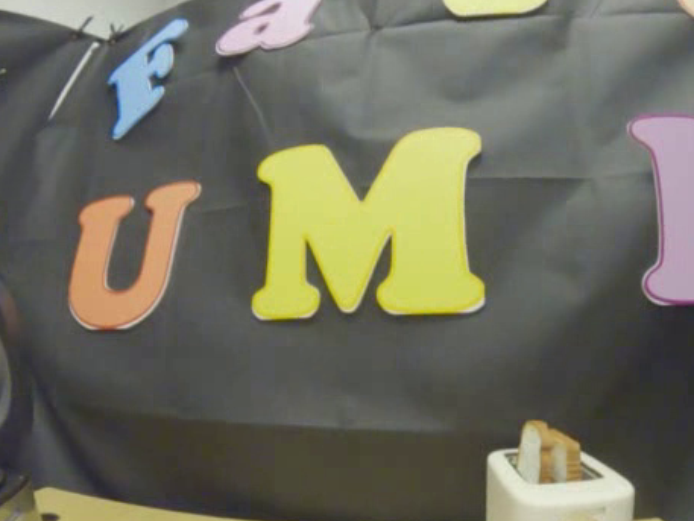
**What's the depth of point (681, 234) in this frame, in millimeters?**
About 548 millimetres.

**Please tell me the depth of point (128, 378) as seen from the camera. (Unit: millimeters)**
About 829 millimetres.

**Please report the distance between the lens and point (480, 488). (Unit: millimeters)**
About 609 millimetres.

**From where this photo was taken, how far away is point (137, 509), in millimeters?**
About 745 millimetres.

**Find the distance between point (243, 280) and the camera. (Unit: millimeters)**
About 799 millimetres.

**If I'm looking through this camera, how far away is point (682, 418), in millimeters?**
About 531 millimetres.

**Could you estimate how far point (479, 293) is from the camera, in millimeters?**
About 645 millimetres.

